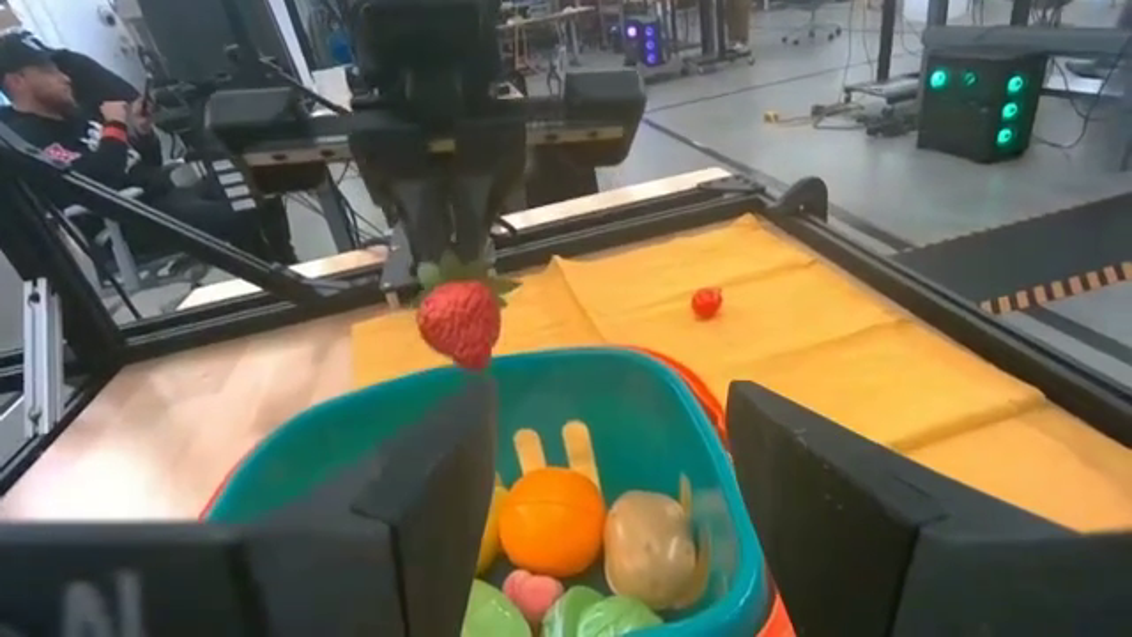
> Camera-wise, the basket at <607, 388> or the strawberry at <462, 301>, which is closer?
The strawberry
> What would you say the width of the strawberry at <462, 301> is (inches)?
1.2 in
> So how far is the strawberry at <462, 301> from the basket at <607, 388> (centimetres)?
10.7 cm
